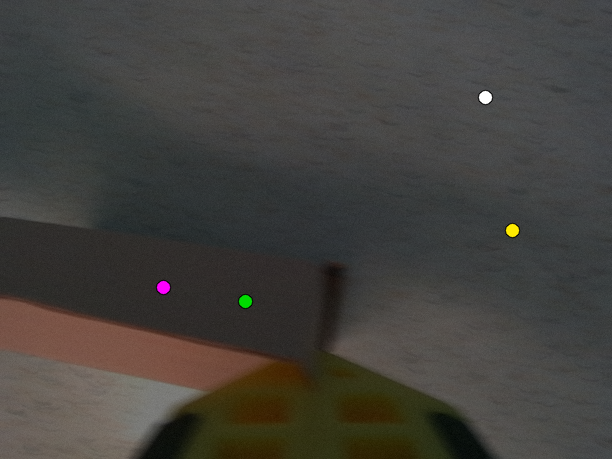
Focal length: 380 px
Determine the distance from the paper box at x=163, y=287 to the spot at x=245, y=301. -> About 24 millimetres apart.
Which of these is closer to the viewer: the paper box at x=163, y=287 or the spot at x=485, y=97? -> The paper box at x=163, y=287 is nearer the lens.
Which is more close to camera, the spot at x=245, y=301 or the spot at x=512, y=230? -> It looks like the spot at x=245, y=301 is nearer.
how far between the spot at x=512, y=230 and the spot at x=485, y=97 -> roughly 75 millimetres
